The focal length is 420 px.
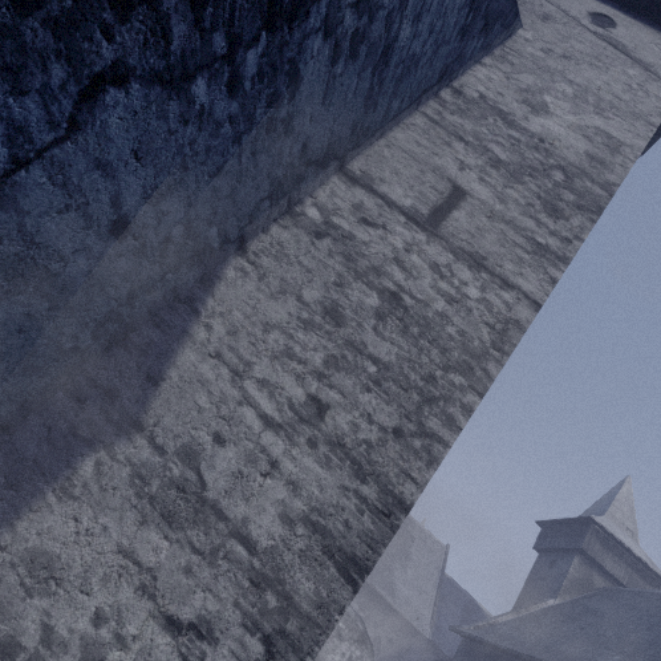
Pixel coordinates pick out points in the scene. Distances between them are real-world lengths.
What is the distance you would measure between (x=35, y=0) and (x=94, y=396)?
8.10ft

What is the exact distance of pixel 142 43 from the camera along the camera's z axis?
1860 mm

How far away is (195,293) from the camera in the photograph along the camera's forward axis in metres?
3.63

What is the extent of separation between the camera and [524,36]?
6696 millimetres

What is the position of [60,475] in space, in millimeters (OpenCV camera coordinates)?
(-1839, 984, 2839)

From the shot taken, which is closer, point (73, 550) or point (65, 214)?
point (65, 214)

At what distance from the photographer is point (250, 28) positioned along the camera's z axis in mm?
2312

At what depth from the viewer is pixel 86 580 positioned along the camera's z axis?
2.62 metres

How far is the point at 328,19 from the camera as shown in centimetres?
281

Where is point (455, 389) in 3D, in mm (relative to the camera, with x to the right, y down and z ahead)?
(1054, 493, 3675)

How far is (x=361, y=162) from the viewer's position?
4745 millimetres

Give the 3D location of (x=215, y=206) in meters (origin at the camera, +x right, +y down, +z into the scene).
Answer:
(-0.88, -0.95, 3.18)

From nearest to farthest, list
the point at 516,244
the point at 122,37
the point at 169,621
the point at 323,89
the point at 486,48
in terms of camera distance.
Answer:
the point at 122,37 → the point at 169,621 → the point at 323,89 → the point at 516,244 → the point at 486,48

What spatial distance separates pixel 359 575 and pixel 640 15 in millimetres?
10300

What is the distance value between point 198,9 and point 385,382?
2.78 meters

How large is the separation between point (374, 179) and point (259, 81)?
7.23 feet

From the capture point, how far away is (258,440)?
3187 millimetres

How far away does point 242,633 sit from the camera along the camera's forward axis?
266 cm

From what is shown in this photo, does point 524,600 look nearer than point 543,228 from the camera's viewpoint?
No

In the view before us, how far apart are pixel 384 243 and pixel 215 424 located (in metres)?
2.37

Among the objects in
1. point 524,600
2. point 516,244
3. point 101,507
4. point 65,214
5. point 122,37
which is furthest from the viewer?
point 524,600

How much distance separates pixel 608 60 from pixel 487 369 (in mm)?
6249

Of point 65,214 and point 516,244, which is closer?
point 65,214
